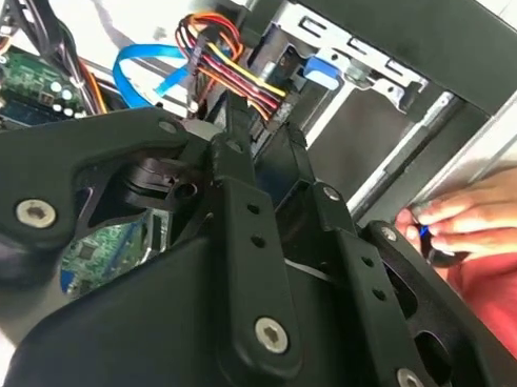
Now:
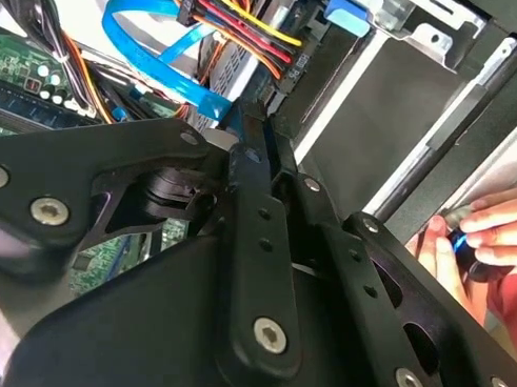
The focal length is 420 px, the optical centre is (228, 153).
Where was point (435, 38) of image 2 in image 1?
[390, 89]
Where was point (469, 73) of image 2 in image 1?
[415, 117]
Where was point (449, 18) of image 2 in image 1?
[399, 78]
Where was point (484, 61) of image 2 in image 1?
[428, 108]
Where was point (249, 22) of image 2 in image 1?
[242, 75]
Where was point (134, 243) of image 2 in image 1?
[136, 235]
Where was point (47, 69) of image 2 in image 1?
[60, 85]
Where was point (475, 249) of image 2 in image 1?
[432, 237]
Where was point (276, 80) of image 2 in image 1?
[264, 121]
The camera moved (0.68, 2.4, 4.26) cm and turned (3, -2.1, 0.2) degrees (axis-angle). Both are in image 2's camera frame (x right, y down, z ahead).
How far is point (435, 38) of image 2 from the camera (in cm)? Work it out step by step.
Same point in image 1: (390, 89)
Lens distortion: small
Corrected for the turn = (390, 89) rotated by (-3, 2.1, -0.2) degrees = (407, 110)
Shift in y = 110 - 38 = 72 px
Pixels from centre = 110 - 153 = -43 px
Depth = (focal length × move down - pixels from centre × move ahead) / shift = (420 × 2.4 - (-43) × 4.26) / 72 = (1008 - (-183.18)) / 72 = 1191.18 / 72 = 16.5 cm
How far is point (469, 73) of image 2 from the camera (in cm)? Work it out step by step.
Same point in image 1: (415, 117)
Lens distortion: small
Corrected for the turn = (415, 117) rotated by (-3, 2.1, -0.2) degrees = (433, 138)
Shift in y = 138 - 73 = 65 px
Pixels from centre = 138 - 153 = -15 px
Depth = (focal length × move down - pixels from centre × move ahead) / shift = (420 × 2.4 - (-15) × 4.26) / 65 = (1008 - (-63.9)) / 65 = 1071.9 / 65 = 16.5 cm
